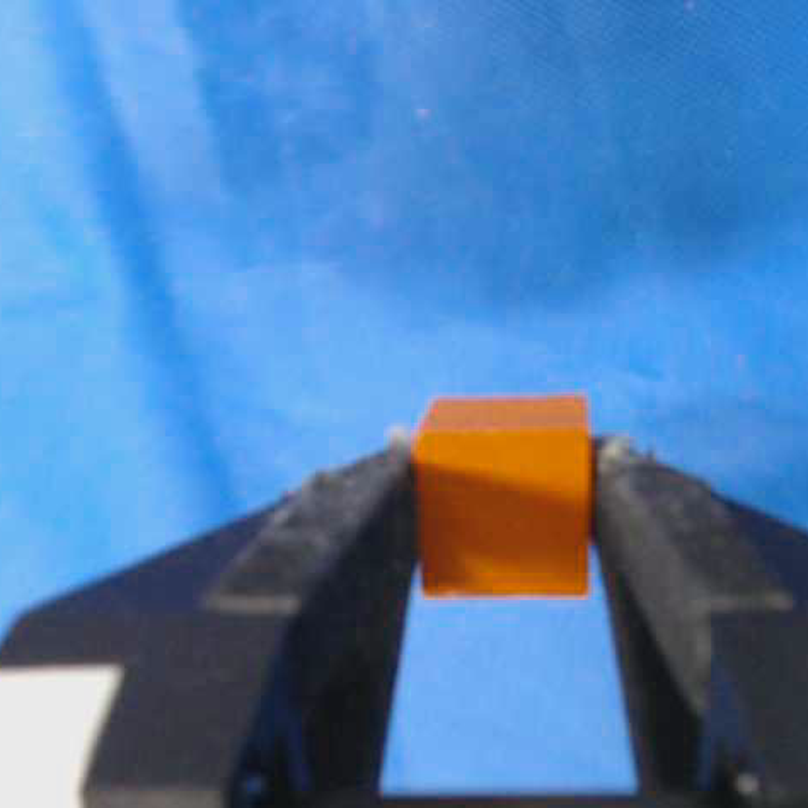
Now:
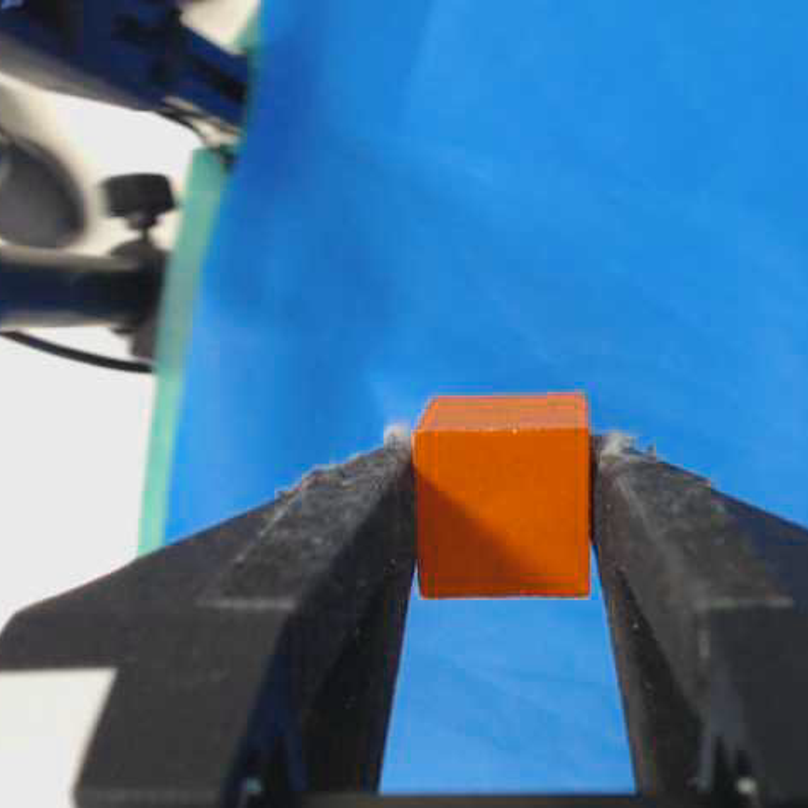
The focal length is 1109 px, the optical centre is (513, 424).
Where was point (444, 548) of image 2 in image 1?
moved
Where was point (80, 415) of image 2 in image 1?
out of view
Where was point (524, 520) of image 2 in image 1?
moved
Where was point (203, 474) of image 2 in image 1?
out of view
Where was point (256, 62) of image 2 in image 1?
out of view
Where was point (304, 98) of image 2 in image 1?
out of view
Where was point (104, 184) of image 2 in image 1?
out of view
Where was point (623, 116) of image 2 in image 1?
out of view
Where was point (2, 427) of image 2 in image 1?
out of view
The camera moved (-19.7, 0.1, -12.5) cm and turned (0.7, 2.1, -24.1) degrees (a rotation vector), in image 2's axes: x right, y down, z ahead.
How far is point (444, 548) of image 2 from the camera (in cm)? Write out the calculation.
Match in image 1: it moved, so can't triangulate
Depth: about 15.6 cm
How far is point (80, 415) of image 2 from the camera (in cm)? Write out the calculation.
Match in image 1: out of view, so can't triangulate
Depth: about 41.5 cm
